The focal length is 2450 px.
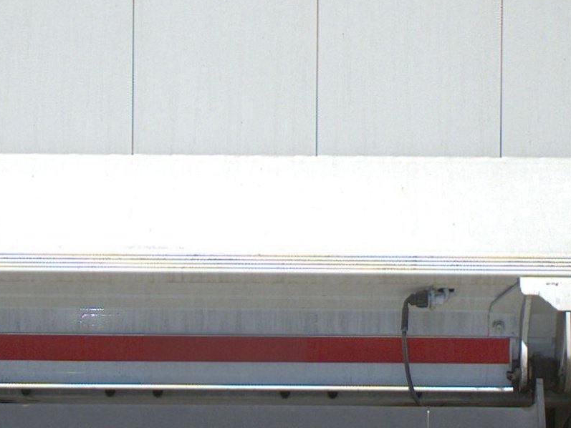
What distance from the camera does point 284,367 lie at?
4437 mm

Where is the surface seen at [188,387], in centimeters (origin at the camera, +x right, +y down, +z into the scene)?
(-19, 34, 483)

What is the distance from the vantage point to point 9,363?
182 inches

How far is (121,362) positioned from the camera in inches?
182

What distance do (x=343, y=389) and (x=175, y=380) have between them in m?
0.32

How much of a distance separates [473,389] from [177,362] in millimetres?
560

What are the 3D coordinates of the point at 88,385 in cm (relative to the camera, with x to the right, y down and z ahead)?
(-38, 32, 467)

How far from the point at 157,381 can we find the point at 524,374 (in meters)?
0.70

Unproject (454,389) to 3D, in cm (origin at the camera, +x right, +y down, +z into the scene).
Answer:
(32, 33, 463)

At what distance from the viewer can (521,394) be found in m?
4.73

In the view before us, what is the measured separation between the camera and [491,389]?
182 inches

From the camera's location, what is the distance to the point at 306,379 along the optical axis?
463 centimetres

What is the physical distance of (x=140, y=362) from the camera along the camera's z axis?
462 cm

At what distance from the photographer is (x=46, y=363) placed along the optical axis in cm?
462

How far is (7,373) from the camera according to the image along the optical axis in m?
4.62
